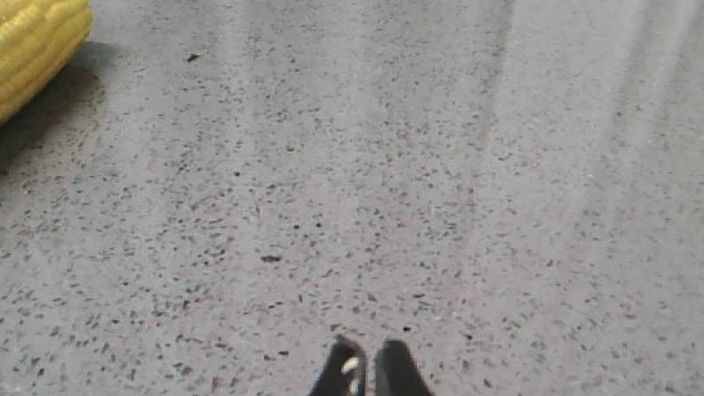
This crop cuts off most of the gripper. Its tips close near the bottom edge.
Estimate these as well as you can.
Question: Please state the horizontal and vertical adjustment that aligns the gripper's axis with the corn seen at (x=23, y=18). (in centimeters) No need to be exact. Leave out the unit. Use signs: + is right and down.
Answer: [-13, -6]

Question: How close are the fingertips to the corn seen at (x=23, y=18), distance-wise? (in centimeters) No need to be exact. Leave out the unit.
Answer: 21

